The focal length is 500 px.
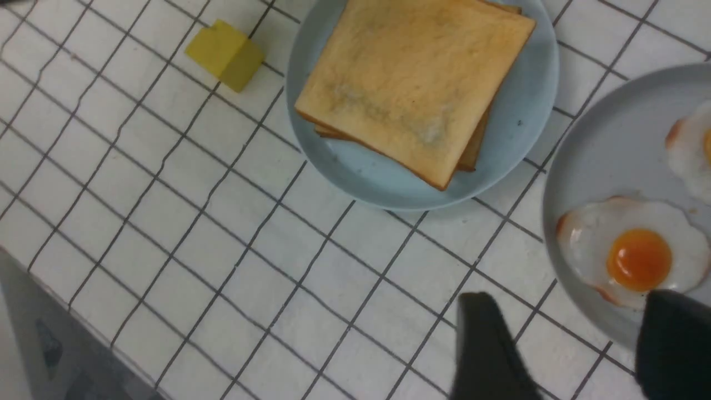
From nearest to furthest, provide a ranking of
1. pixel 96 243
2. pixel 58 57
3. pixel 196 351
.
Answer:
pixel 196 351, pixel 96 243, pixel 58 57

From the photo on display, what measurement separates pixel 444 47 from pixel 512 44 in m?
0.042

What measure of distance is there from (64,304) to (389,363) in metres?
0.268

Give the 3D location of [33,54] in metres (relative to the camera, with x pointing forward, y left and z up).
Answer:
(0.448, 0.296, 0.137)

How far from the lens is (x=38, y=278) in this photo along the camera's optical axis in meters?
0.417

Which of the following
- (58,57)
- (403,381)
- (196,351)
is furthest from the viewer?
(58,57)

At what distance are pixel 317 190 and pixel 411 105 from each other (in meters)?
0.098

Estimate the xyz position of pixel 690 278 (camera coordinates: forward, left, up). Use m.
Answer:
(0.310, -0.199, -0.042)

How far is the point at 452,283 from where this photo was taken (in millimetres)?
346

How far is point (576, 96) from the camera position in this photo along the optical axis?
1.131ft

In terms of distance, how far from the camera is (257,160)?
388mm

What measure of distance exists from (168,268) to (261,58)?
17.8cm

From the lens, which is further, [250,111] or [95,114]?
[95,114]

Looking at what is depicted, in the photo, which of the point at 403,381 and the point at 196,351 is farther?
the point at 196,351

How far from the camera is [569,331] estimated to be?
32.8 centimetres

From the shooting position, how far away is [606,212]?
0.324m

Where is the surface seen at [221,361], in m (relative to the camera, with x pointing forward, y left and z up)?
(0.373, 0.107, -0.113)

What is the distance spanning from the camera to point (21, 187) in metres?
0.430

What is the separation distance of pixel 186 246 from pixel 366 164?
154 millimetres

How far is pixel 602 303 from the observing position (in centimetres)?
32.2

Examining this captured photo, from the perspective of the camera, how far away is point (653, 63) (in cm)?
33.8

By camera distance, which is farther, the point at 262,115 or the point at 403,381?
the point at 262,115

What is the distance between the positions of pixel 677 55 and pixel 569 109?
0.254 ft
